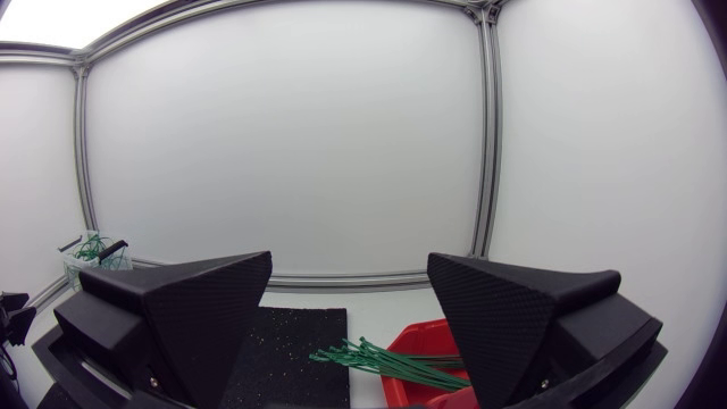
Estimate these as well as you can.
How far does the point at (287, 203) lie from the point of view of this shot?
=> 62.7 cm
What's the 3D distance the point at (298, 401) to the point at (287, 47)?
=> 72.0 cm
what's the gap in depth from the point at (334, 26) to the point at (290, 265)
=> 13.7 cm
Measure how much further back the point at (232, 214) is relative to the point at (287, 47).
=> 9.1 cm
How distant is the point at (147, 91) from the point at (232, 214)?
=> 46.0 cm
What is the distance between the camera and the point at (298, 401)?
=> 30.0 cm
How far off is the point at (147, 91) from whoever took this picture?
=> 53.1 cm
